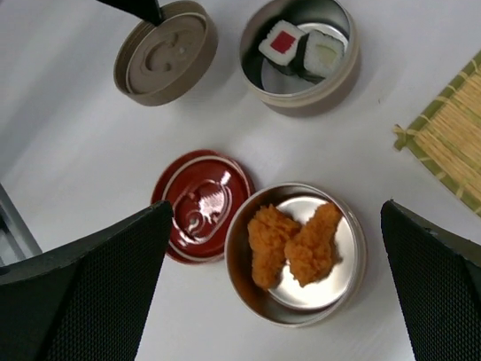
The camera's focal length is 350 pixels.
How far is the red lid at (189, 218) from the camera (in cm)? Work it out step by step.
Physical size ≈ 11.6 cm
Edges: (172, 257), (220, 153)
Apparent size = sqrt((220 - 172)^2 + (257 - 153)^2) = 115 px
Distance = focal length * physical size / apparent size = 350 * 11.6 / 115 = 35.3 cm
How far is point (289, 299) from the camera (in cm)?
30.5
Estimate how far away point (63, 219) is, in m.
0.43
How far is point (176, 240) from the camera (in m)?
0.36
